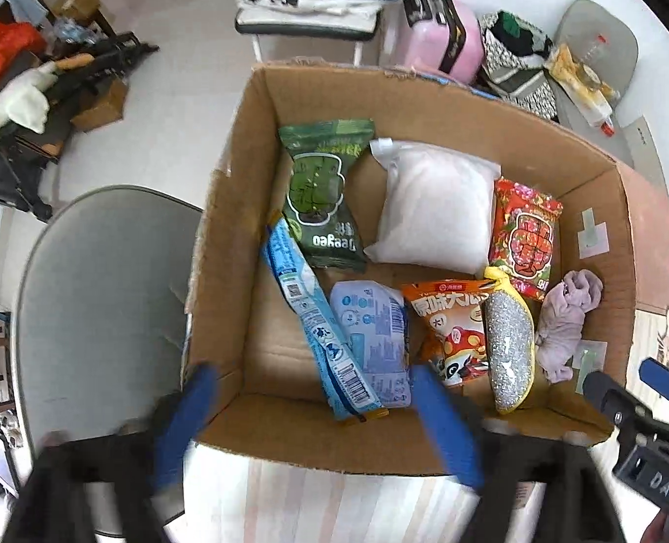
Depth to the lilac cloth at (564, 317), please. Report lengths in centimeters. 21.2
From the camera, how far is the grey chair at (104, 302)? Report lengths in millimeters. 202
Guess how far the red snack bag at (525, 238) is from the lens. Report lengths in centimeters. 23.5
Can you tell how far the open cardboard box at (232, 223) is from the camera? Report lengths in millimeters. 190
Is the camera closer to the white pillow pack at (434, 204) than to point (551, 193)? yes
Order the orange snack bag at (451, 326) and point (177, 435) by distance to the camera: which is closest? point (177, 435)
